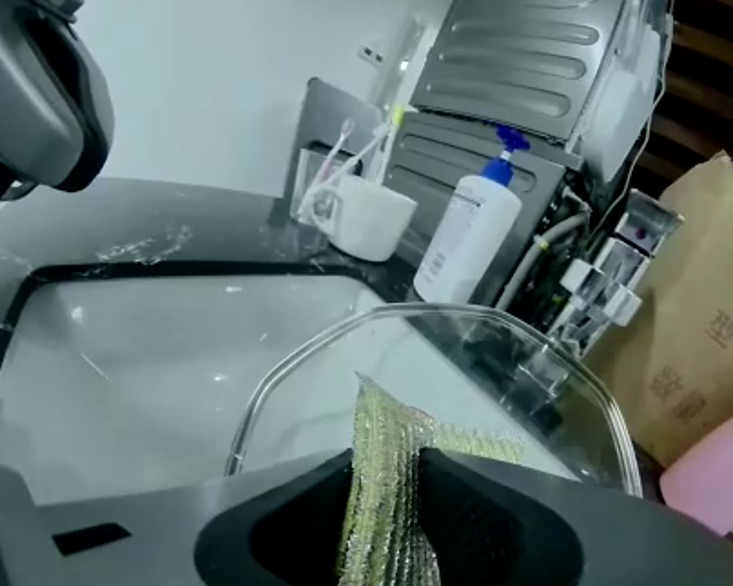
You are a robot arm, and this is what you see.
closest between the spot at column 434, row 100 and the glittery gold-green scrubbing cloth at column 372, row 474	The glittery gold-green scrubbing cloth at column 372, row 474.
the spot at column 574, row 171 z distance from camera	42.2 cm.
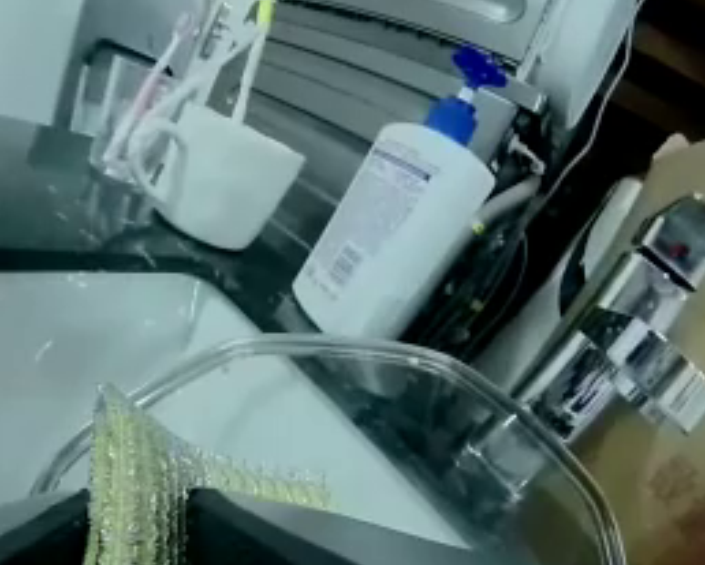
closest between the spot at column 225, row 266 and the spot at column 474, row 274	The spot at column 225, row 266.
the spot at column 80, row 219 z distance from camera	21.4 cm.
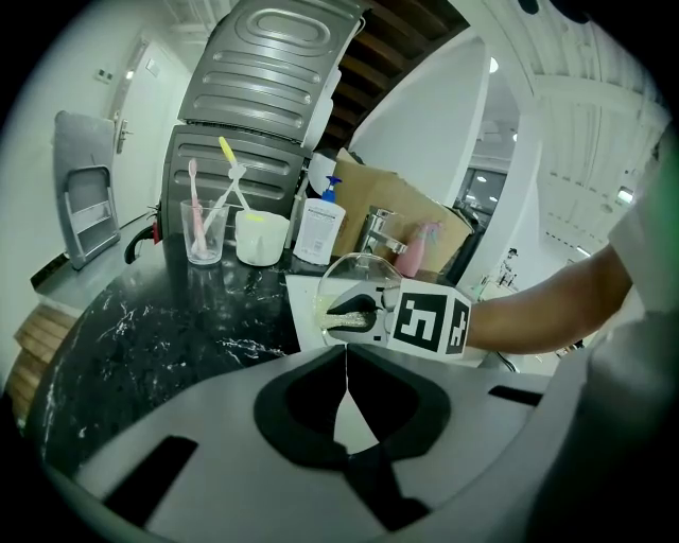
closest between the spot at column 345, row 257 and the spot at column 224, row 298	The spot at column 224, row 298.
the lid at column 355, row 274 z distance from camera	42.6 cm.
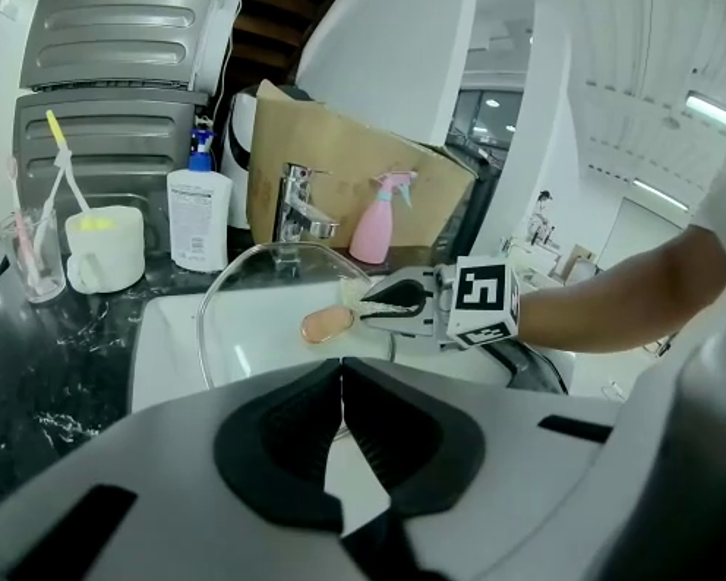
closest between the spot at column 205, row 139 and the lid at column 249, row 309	The spot at column 205, row 139.
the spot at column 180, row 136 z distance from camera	33.5 cm.
